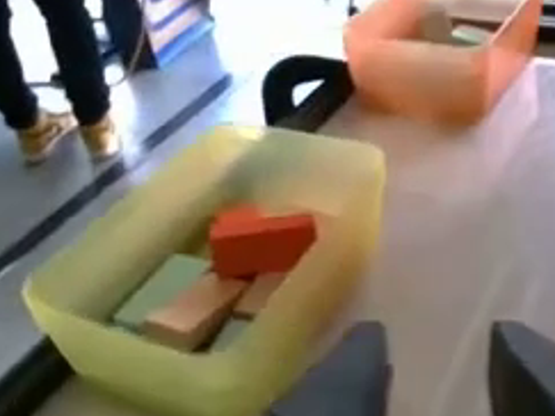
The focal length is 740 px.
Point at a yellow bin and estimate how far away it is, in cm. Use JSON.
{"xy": [284, 170], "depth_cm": 48.0}
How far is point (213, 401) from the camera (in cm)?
33.6
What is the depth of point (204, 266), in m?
0.444
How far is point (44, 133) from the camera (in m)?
2.344
